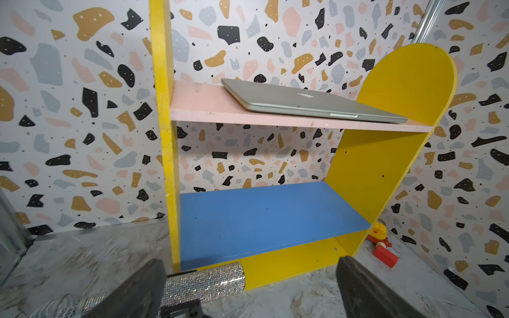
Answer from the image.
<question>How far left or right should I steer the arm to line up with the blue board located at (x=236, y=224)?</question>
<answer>left by 3.5 cm</answer>
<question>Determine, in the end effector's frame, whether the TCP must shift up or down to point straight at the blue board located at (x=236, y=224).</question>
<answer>down</answer>
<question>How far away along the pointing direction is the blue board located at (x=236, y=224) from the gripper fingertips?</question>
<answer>25.0 cm</answer>
